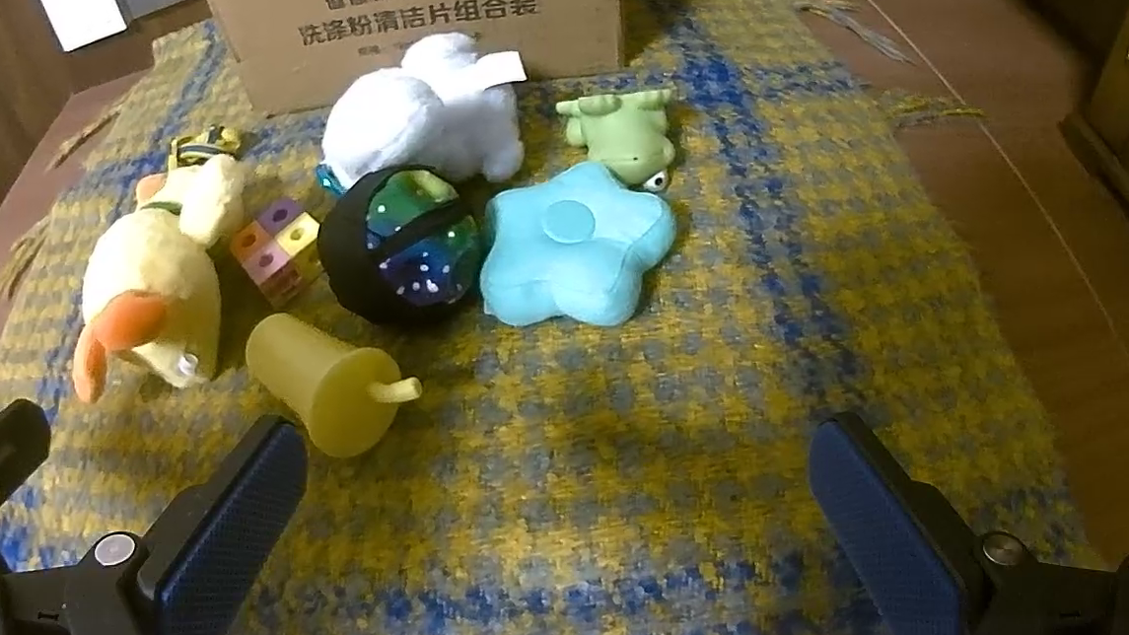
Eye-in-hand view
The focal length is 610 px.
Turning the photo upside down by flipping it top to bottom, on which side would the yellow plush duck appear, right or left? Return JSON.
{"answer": "left"}

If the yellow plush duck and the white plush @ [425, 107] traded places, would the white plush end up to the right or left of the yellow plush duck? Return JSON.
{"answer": "left"}

